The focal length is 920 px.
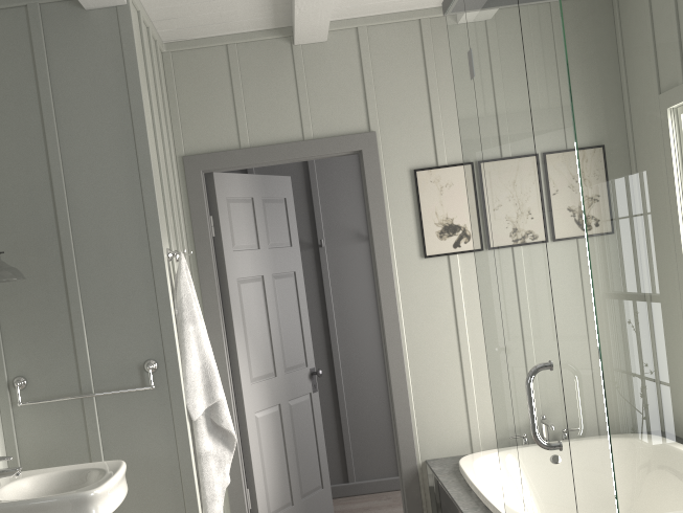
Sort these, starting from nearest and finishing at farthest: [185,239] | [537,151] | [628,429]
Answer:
[628,429], [537,151], [185,239]

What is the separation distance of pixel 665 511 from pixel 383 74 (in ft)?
10.7

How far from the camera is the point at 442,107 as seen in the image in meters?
4.87

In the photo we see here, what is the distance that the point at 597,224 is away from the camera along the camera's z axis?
1.98 metres

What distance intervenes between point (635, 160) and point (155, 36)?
3.04 meters

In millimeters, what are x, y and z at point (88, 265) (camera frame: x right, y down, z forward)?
(-1038, 36, 3752)

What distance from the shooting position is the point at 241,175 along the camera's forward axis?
5.08m

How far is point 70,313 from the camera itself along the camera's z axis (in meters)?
3.74

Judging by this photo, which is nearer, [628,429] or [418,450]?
[628,429]

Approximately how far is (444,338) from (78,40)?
2330 millimetres

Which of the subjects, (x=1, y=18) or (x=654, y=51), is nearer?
(x=654, y=51)

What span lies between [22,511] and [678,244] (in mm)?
2165

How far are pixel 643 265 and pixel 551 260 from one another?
0.99ft

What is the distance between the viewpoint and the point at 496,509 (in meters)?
3.64

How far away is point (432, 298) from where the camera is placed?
4.85 metres

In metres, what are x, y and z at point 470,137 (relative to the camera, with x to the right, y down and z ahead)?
(0.41, -0.38, 3.02)

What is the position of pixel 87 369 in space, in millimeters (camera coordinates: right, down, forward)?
(-1044, 461, 3729)

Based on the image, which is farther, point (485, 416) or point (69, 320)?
point (485, 416)

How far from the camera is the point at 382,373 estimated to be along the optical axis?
6140 millimetres

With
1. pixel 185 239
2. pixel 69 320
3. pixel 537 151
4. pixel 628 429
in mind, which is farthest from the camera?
pixel 185 239

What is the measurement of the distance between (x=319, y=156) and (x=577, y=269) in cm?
292

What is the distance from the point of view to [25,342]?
12.2ft

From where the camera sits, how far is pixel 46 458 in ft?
12.2
